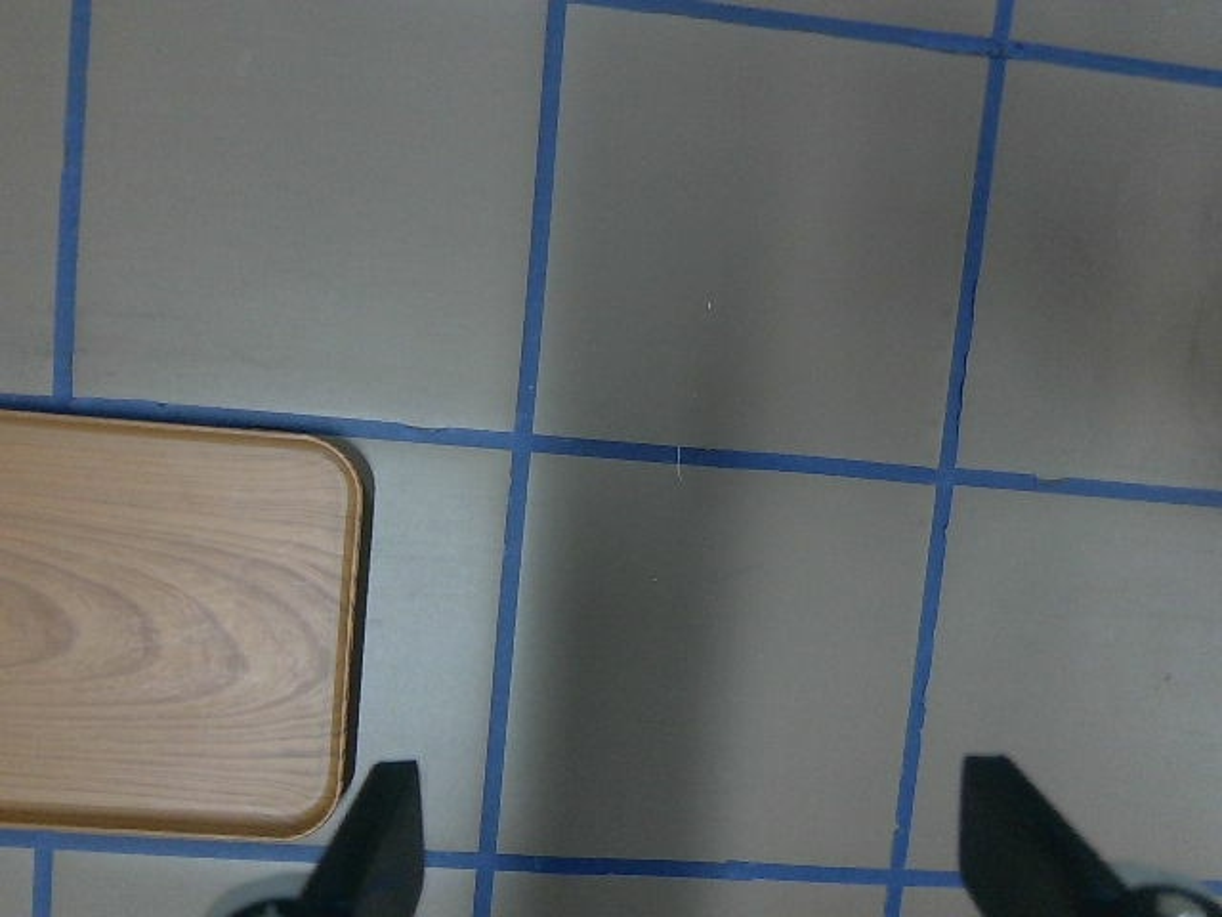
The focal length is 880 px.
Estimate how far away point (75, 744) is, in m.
0.48
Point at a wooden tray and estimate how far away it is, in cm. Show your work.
Location: (180, 562)
Opposite edges: (161, 832), (183, 426)
Size in pixels = √((183 − 161)² + (832 − 426)²) = 407 px
Real size ≈ 22.5 cm
Depth = focal length × real size / size in pixels = 880 × 22.5 / 407 = 48.6 cm
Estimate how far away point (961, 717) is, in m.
0.52
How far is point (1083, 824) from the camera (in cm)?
52.9
